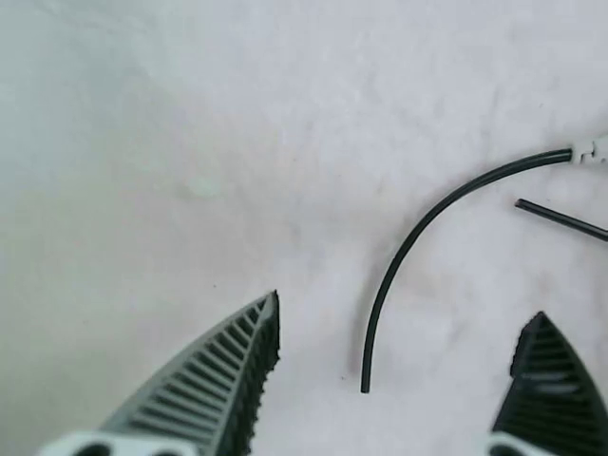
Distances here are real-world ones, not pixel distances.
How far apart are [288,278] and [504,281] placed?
0.080 m

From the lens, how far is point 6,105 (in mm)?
169

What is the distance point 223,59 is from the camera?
0.165 metres

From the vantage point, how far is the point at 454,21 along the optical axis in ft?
0.530

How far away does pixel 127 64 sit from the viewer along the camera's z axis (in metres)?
0.167

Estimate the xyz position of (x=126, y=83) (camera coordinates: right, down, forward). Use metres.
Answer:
(-0.069, -0.057, 0.167)

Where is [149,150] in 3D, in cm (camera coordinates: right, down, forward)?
(-6.0, -3.0, 16.6)

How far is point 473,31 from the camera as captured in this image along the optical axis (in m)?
0.161

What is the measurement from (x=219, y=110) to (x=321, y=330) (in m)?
0.092

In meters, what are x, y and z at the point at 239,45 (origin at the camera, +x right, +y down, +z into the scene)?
(-0.025, -0.071, 0.165)

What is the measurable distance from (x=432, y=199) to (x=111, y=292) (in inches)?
4.98

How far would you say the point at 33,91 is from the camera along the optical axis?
169mm

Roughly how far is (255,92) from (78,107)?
0.069 metres

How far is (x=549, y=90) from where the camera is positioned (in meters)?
0.159

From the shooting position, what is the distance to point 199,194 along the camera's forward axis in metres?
0.164

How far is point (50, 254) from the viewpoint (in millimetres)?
166

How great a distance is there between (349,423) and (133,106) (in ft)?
0.476
